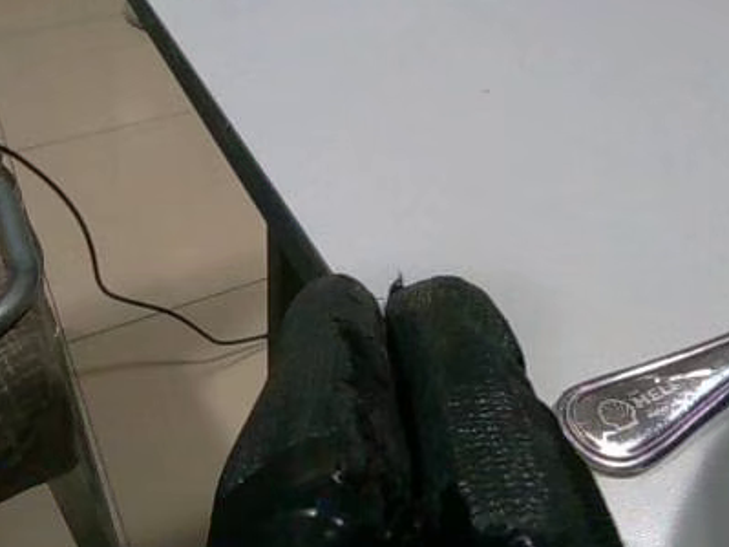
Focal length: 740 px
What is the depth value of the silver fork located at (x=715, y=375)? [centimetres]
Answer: roughly 17.1 cm
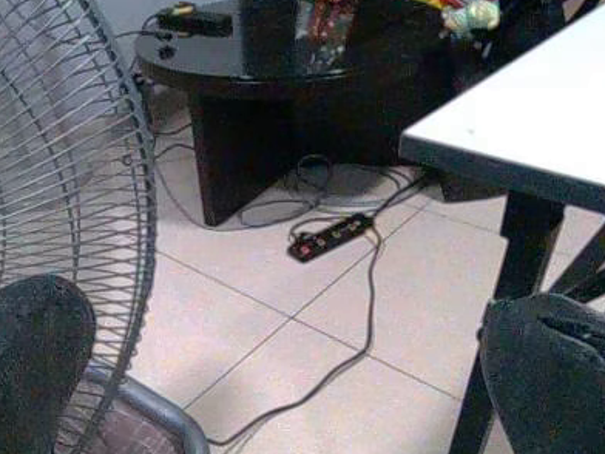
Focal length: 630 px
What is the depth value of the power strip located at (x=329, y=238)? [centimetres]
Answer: roughly 131.4 cm
